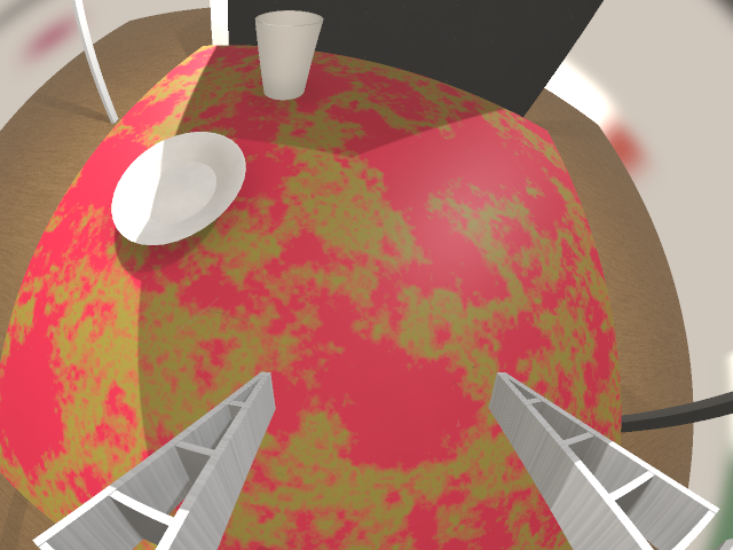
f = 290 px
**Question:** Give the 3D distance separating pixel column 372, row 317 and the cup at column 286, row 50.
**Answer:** 305 mm

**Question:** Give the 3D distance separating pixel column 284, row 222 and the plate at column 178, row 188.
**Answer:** 119 mm

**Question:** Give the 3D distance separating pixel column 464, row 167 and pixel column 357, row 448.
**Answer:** 329 mm

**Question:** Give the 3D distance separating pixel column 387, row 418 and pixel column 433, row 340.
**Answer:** 74 mm

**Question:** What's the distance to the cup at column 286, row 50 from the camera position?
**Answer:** 246 mm

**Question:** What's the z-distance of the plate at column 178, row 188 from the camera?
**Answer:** 227 mm

